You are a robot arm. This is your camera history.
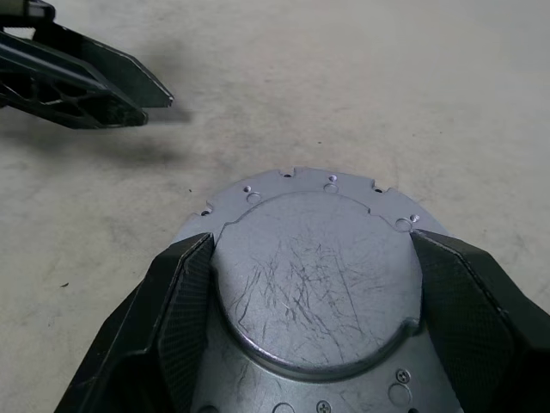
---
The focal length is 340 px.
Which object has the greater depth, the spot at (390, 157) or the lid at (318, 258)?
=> spot at (390, 157)
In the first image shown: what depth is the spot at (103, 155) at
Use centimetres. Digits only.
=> 15.8
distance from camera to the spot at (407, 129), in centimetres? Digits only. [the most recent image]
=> 17.2
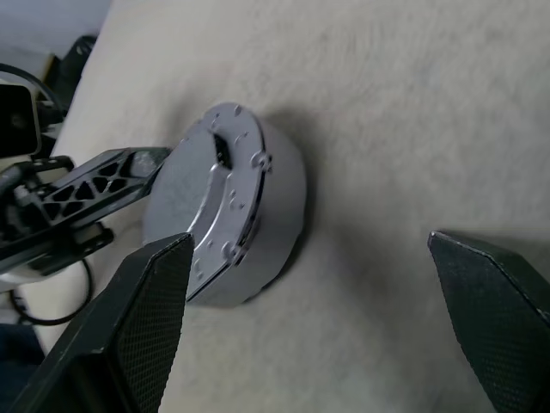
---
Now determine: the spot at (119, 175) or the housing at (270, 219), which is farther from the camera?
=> spot at (119, 175)
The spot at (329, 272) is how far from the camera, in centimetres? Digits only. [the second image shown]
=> 12.0
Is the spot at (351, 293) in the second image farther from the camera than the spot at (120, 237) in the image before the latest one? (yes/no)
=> no
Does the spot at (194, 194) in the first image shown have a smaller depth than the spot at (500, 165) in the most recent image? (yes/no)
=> no
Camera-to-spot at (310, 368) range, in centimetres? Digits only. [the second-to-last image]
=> 7.8
